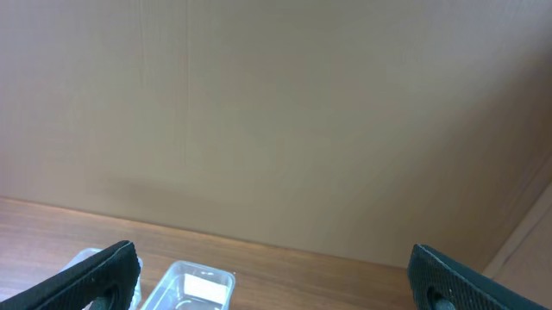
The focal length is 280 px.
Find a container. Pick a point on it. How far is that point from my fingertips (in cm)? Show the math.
Where the fingertips would meet: at (272, 256), depth ≈ 9.5 cm
Container: at (194, 288), depth ≈ 56.9 cm
Ahead = object depth − fingertip depth = 56.9 − 9.5 = 47.4 cm
Right of the fingertips ≈ -16.1 cm
Down from the fingertips ≈ 24.0 cm
Total distance = √(ahead² + right² + down²) = √(47.4² + (-16.1)² + 24.0²) = 55.5 cm
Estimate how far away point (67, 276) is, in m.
0.067
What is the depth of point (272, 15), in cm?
48.9
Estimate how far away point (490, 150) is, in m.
0.545
